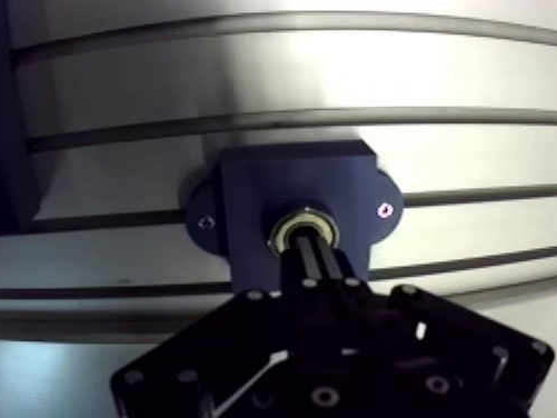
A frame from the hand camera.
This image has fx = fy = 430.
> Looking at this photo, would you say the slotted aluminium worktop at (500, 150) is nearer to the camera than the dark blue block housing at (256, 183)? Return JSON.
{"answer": false}
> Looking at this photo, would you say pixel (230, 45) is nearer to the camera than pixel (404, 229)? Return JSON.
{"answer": true}
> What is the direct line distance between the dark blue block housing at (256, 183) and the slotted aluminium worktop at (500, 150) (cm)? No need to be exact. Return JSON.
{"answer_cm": 15}
